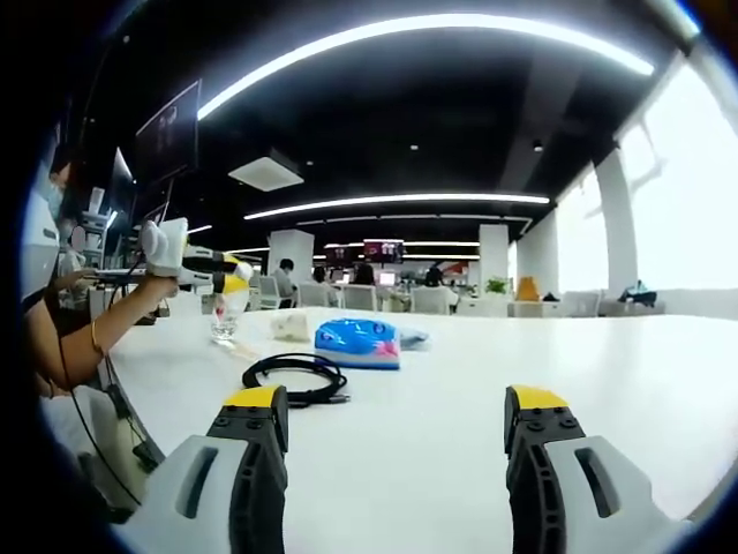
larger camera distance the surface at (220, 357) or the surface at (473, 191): the surface at (473, 191)
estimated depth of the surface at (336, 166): 351 cm
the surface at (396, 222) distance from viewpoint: 518 cm
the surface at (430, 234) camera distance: 527 cm
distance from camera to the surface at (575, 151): 227 cm
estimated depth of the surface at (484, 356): 44 cm
